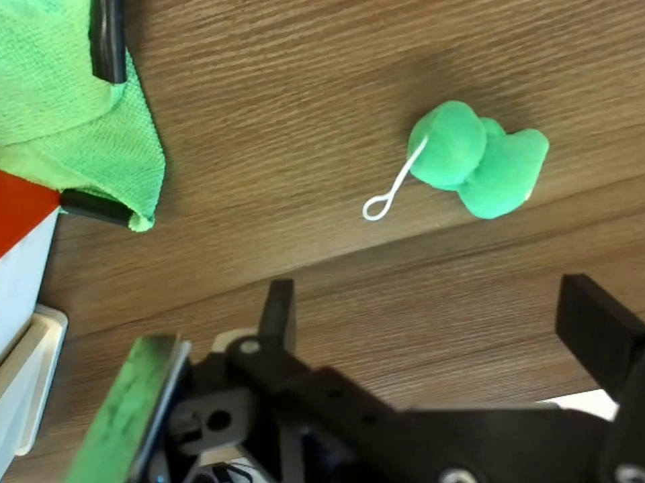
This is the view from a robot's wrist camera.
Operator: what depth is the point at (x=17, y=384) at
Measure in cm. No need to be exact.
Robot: 30 cm
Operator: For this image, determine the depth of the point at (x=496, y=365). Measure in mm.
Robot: 325 mm
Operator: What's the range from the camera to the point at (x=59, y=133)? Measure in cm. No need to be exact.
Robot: 25 cm
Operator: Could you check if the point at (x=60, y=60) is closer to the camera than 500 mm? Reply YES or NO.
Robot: YES
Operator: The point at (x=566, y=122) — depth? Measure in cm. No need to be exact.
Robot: 24 cm
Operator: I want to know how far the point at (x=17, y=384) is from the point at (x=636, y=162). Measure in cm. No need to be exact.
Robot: 36 cm
